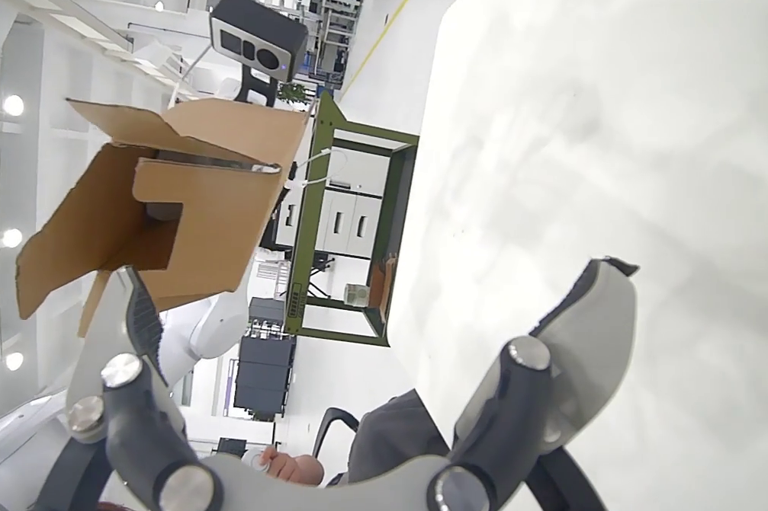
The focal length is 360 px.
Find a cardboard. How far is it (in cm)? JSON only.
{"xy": [198, 254], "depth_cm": 17.5}
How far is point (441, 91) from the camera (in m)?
0.57
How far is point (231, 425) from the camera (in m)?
5.20
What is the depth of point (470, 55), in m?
0.49
